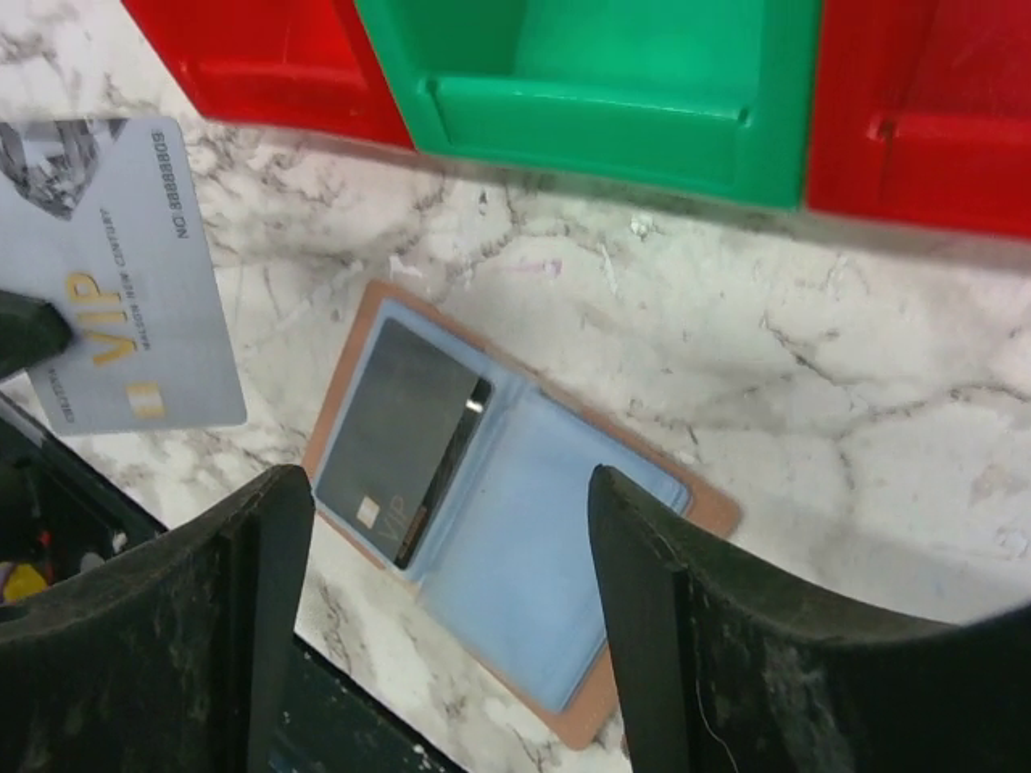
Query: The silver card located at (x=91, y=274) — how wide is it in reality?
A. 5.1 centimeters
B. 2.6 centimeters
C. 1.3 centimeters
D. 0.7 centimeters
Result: A
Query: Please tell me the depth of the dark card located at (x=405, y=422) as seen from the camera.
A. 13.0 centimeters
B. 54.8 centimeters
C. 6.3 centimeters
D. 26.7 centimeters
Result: D
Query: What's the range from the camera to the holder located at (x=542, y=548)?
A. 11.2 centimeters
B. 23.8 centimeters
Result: B
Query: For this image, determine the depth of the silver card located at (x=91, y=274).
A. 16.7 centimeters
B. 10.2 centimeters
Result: A
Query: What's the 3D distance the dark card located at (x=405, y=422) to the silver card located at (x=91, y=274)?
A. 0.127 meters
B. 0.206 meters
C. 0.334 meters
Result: A
